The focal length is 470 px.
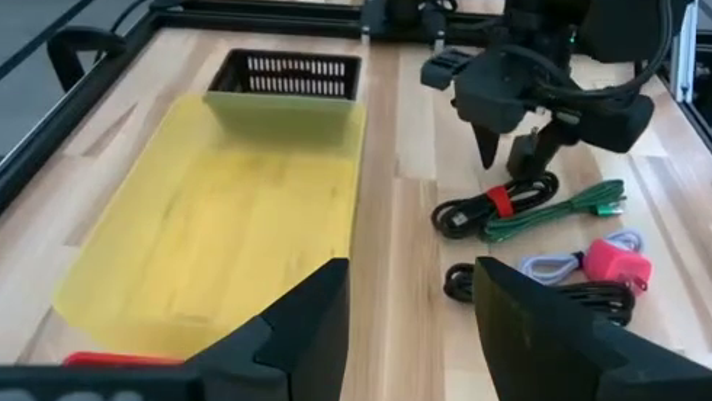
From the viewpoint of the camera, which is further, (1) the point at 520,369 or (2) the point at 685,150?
(2) the point at 685,150

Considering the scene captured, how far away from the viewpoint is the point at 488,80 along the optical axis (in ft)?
1.08

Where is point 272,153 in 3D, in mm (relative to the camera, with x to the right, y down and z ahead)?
(-89, -50, 506)

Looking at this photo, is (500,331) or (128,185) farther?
(128,185)

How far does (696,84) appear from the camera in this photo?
68.6cm

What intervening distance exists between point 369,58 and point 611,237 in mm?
402

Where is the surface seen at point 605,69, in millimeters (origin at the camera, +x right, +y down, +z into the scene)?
(353, -186, 648)

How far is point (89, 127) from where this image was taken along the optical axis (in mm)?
535

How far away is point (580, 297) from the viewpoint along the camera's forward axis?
14.12 inches

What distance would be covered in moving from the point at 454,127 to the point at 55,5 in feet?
10.01

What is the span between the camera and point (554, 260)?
39.7cm

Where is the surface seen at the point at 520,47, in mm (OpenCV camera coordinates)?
(118, -110, 332)

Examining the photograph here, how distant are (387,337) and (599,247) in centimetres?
19.1

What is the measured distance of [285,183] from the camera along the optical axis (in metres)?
0.47

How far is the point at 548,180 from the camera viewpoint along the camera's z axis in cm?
45.1

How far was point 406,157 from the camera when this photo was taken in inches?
19.93

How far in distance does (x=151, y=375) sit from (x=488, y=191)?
0.42 m

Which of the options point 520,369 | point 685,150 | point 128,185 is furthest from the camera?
point 685,150

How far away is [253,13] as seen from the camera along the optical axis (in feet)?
2.39

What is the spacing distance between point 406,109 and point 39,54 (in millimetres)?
2467

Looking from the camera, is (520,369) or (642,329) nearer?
(520,369)

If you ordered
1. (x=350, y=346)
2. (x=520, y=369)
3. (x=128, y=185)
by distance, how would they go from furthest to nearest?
(x=128, y=185) → (x=350, y=346) → (x=520, y=369)

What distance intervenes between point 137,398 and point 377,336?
1.105ft
